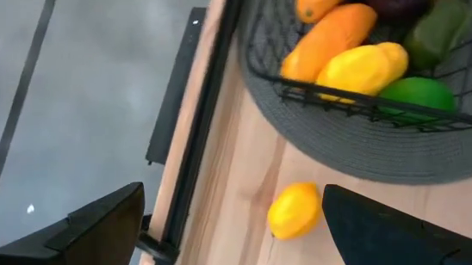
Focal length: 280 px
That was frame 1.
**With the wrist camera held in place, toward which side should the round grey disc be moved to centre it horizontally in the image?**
Left.

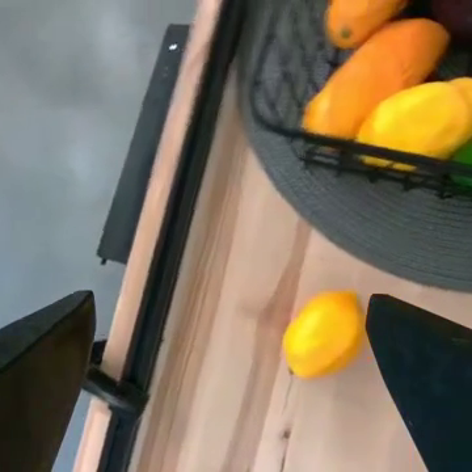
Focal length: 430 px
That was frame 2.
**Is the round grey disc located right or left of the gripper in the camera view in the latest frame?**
Right.

